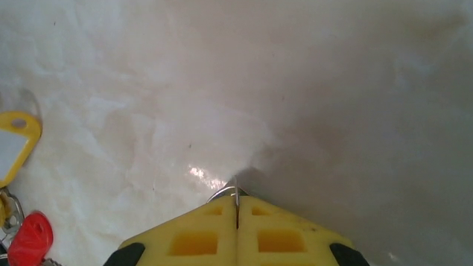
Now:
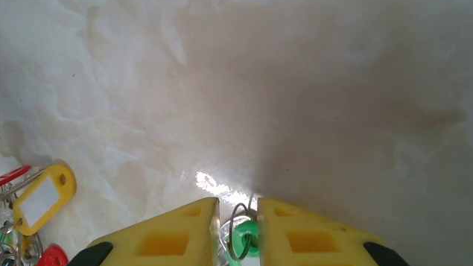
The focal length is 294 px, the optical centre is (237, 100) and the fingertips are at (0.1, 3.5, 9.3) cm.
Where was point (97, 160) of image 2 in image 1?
[81, 114]
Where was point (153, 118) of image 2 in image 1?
[140, 60]
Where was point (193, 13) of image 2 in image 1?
out of view
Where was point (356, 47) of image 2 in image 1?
out of view
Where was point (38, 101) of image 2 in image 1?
[15, 58]
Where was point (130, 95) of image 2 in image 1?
[116, 38]
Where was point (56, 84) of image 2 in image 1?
[36, 36]
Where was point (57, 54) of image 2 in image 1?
[37, 2]
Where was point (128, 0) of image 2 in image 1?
out of view
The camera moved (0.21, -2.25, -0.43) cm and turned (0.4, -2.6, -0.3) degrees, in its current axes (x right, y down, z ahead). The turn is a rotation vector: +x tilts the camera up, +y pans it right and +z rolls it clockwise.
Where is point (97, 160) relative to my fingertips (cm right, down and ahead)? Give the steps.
Match in image 1: (81, 114)
Lens distortion: small
With the camera's turn undone = (81, 114) rotated by (-0.4, 2.6, 0.3) degrees = (98, 115)
Parallax in y = 115 - 160 = -45 px
Pixels from centre = 115 - 100 = 15 px
Depth = (focal length * move down - pixels from centre * move ahead) / parallax = (294 * (-2.25) - 15 * (-0.43)) / (-45) = (-661.5 - (-6.45)) / (-45) = -655.05 / (-45) = 14.6 cm
Right of the camera = (x - centre x) * depth / focal length = (97 - 237) * 14.6 / 294 = -7.0 cm
Down from the camera = (y - centre y) * depth / focal length = (160 - 100) * 14.6 / 294 = 3.0 cm
Offset = (right, down, depth) - fingertips = (-7.0, 3.0, 14.6) - (0.1, 3.5, 9.3) = (-7.1, -0.5, 5.3) cm
Between the fingers? no
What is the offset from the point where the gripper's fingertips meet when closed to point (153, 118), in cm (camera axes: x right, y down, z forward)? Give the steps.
Match in image 1: (140, 60)
Lens distortion: small
With the camera's turn undone = (140, 60) rotated by (-0.4, 2.6, 0.3) degrees = (155, 62)
Parallax in y = 62 - 118 = -56 px
Pixels from centre = 62 - 100 = -38 px
Depth = (focal length * move down - pixels from centre * move ahead) / parallax = (294 * (-2.25) - (-38) * (-0.43)) / (-56) = (-661.5 - 16.34) / (-56) = -677.84 / (-56) = 12.1 cm
Right of the camera = (x - centre x) * depth / focal length = (153 - 237) * 12.1 / 294 = -3.5 cm
Down from the camera = (y - centre y) * depth / focal length = (118 - 100) * 12.1 / 294 = 0.7 cm
Offset = (right, down, depth) - fingertips = (-3.5, 0.7, 12.1) - (0.1, 3.5, 9.3) = (-3.6, -2.8, 2.8) cm
Between the fingers? no
